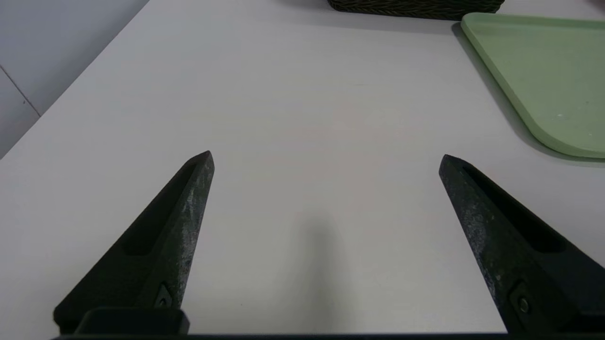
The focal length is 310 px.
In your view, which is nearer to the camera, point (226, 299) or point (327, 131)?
point (226, 299)

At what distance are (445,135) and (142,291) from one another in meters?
0.259

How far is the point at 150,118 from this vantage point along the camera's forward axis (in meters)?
0.258

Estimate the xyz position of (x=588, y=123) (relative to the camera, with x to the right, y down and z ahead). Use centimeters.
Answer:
(26.6, -4.5, 28.0)

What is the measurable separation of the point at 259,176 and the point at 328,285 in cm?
9.2

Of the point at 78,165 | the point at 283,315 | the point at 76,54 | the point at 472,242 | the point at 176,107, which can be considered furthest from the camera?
the point at 76,54

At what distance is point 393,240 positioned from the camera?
0.636 ft

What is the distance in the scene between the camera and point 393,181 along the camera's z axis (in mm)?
226

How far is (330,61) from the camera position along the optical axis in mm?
333

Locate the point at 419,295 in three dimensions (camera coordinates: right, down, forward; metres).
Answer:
(0.066, 0.070, 0.171)

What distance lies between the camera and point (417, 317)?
164 mm

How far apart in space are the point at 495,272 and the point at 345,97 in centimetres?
22.8

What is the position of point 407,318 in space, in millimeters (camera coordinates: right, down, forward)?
(57, 79, 163)

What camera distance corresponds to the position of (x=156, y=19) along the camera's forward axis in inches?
15.05

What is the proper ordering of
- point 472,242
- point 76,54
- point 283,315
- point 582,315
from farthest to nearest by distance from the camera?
point 76,54 > point 283,315 > point 472,242 > point 582,315

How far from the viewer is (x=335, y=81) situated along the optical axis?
30.8 cm

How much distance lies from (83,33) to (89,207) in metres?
0.227

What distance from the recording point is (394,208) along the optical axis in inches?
8.26

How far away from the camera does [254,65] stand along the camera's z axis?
320 millimetres

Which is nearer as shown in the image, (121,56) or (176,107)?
(176,107)

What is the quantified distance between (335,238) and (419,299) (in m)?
0.058

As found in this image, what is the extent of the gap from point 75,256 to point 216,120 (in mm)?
139
